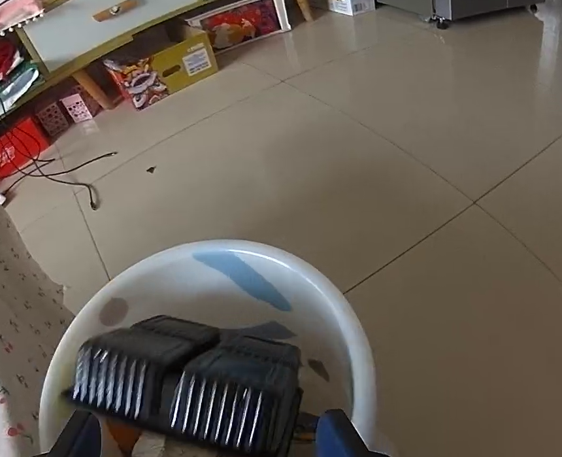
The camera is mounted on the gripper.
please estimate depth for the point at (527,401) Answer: It's 16.5in away.
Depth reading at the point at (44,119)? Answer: Somewhere near 40.9in.
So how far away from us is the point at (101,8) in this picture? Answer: It's 35.1in away.
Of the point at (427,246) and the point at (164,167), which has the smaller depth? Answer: Should be the point at (427,246).
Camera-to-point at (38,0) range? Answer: Estimated at 30.9in.
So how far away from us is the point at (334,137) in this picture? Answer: That's 32.0in.
